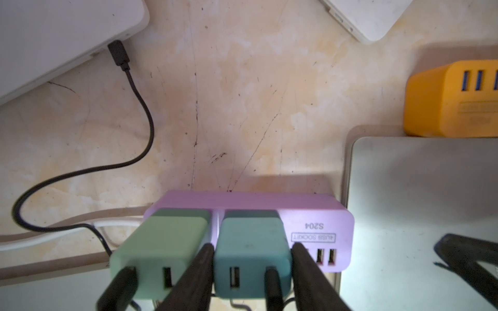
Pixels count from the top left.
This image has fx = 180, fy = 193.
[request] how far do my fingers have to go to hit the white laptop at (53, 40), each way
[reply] 14.4 cm to the left, 9.9 cm up, 8.7 cm forward.
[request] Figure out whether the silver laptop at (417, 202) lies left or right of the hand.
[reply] Right.
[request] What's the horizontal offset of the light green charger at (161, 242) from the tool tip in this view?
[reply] 4.7 cm to the left.
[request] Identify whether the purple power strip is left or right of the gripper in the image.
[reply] Right.
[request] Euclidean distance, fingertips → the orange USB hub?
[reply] 16.4 cm.
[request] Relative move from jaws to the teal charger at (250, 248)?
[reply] 0.0 cm to the left, 0.9 cm up, 0.4 cm back.
